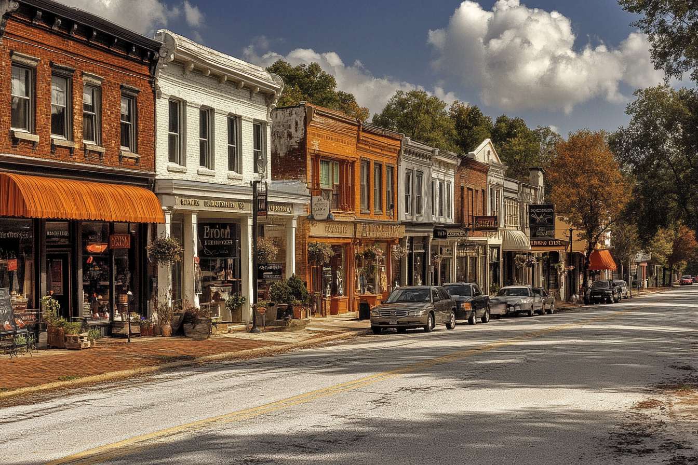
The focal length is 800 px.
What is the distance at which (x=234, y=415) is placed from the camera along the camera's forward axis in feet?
34.1

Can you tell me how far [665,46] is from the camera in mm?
29219

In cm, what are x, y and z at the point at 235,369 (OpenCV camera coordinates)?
(-235, 283, 1652)

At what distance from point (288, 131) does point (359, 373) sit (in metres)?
18.9

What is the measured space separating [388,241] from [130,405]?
28656mm

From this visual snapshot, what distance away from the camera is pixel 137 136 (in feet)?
76.2

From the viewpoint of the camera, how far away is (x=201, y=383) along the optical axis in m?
14.2

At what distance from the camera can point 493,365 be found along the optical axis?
1544cm

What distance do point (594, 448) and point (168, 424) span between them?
5.00 metres

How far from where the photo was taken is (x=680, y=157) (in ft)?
162

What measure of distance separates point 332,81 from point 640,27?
27.1m

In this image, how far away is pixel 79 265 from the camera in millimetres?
21188

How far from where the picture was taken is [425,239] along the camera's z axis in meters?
44.7

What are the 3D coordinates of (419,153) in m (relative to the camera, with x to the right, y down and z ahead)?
(3.76, -4.20, 42.84)

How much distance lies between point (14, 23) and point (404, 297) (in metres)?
14.5

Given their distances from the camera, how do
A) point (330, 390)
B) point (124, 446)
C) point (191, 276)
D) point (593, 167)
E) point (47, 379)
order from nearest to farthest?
point (124, 446)
point (330, 390)
point (47, 379)
point (191, 276)
point (593, 167)

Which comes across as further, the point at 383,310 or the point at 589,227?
the point at 589,227

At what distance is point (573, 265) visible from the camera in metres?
74.2

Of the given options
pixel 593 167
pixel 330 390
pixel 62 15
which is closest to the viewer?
pixel 330 390

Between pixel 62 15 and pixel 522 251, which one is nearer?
pixel 62 15

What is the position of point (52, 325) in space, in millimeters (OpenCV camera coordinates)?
(-7210, 2256, 19531)

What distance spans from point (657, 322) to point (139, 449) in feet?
87.5

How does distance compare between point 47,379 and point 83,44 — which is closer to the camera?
point 47,379
